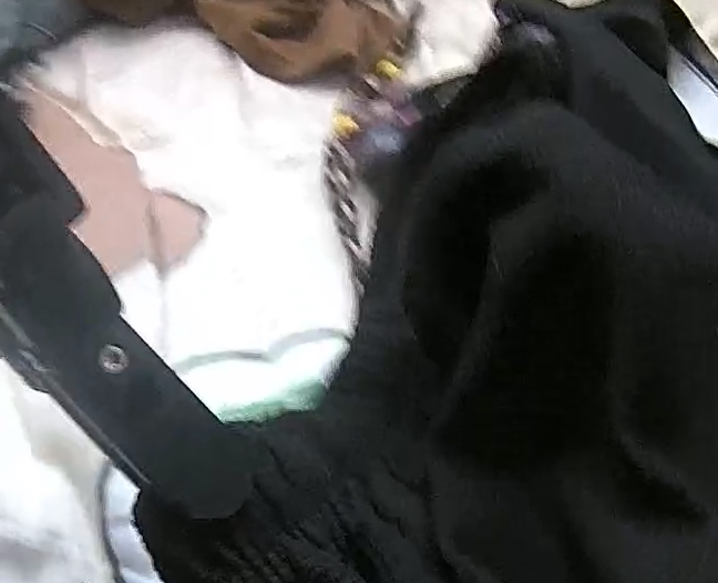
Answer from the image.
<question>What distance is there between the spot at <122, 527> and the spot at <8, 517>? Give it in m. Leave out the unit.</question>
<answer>0.042</answer>
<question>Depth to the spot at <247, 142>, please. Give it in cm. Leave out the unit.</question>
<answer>40.8</answer>
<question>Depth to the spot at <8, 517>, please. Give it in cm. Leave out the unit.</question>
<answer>24.8</answer>
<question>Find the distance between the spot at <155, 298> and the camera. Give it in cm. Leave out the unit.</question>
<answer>32.5</answer>
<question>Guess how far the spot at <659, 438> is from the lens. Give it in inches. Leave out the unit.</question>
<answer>7.5</answer>
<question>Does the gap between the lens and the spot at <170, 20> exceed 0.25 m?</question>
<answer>Yes.</answer>
